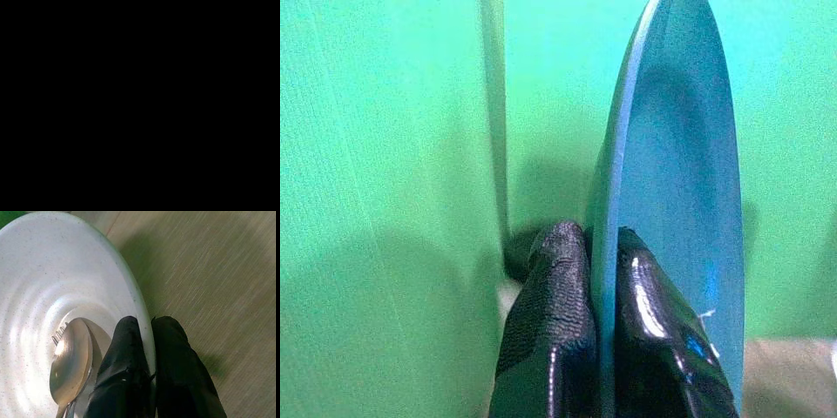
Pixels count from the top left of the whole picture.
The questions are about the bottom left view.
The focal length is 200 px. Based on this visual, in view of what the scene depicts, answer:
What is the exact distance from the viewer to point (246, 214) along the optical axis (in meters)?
0.143

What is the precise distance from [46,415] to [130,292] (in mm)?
128

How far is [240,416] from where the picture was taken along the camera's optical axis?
0.113m

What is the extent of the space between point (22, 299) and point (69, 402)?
88 millimetres

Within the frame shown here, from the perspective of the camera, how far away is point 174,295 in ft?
0.497

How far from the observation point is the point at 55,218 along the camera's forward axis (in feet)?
0.335

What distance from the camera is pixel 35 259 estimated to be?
0.139 m

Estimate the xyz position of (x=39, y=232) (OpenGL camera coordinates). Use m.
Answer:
(-0.060, 0.050, -0.118)

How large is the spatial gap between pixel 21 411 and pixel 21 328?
0.064m

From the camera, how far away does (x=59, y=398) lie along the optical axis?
0.135m

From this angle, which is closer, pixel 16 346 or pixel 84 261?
pixel 84 261

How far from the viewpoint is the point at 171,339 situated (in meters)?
0.072

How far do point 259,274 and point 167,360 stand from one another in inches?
3.88

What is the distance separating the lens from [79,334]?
14.1cm

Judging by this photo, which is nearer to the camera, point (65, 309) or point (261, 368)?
point (261, 368)

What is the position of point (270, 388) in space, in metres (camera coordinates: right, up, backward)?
(0.070, -0.039, -0.109)

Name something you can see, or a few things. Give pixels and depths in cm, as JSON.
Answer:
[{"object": "spoon", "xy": [69, 361], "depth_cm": 13.7}]
